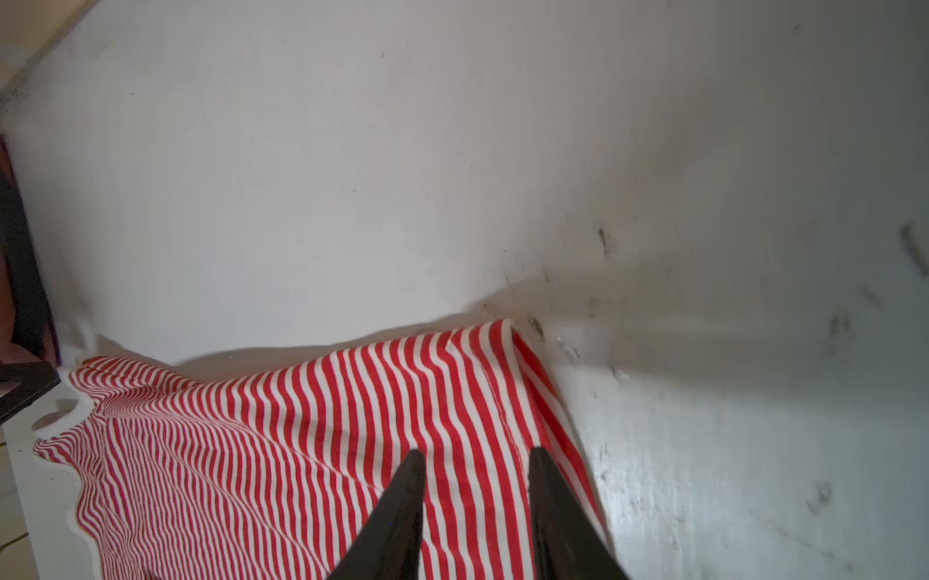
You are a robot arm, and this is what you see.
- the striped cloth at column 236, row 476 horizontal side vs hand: left
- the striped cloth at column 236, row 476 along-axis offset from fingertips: 7.1 centimeters
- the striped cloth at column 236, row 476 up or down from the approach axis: down
